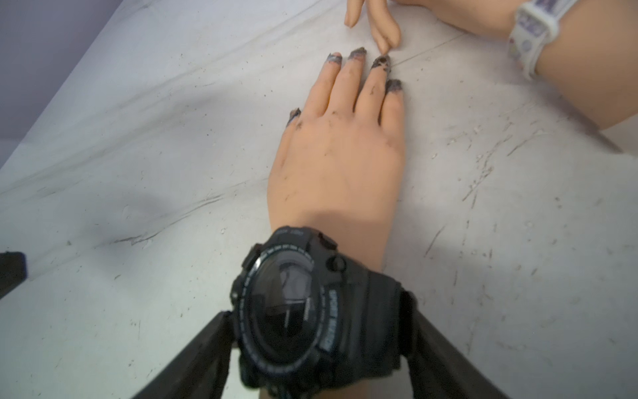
Lining the jaws up with the black watch at (315, 316) requires a translation of 0.0cm to the left and 2.3cm up.
Lining the jaws up with the white-strapped watch at (539, 14) requires a translation of 9.2cm to the right and 10.9cm up.
Projected onto the approach axis, the distance from the fingertips to the white-strapped watch at (539, 14) comes to 5.2cm.
